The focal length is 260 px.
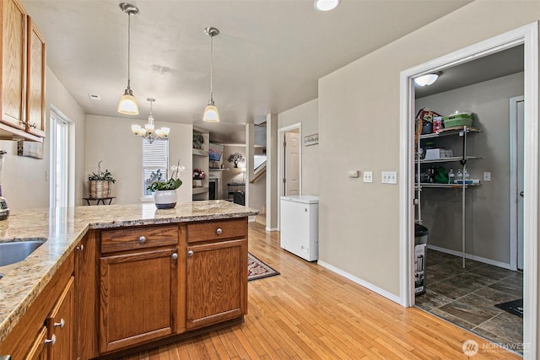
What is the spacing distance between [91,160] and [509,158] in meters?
7.15

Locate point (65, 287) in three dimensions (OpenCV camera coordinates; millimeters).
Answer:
(-934, 489, 1195)

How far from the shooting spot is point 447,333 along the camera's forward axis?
1958 millimetres

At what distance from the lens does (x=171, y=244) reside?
1777mm

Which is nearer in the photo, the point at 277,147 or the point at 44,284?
the point at 44,284

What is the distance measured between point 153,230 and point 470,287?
3147 mm

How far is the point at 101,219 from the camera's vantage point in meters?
1.64

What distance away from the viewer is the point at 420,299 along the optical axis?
8.22 feet

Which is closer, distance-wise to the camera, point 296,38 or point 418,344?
point 418,344

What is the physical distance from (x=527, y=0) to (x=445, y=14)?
51 cm

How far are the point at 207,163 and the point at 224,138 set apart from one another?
158cm

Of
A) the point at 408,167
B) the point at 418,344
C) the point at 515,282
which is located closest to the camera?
the point at 418,344

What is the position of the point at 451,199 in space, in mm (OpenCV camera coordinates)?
(2775, 296, 3994)

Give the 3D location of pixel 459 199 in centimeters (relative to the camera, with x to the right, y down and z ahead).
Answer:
(282, 29, 390)

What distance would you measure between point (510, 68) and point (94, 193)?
6.74 metres

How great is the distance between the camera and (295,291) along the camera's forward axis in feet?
8.86

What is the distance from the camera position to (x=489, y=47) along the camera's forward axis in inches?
72.3

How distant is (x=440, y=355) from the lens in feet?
5.64

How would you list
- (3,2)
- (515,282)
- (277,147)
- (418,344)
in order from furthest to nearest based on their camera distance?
(277,147), (515,282), (418,344), (3,2)

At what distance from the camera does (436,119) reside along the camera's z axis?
3705 mm

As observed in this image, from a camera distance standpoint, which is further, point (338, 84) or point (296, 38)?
point (338, 84)

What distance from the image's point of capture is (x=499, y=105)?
11.1 ft

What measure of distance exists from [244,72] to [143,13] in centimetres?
136
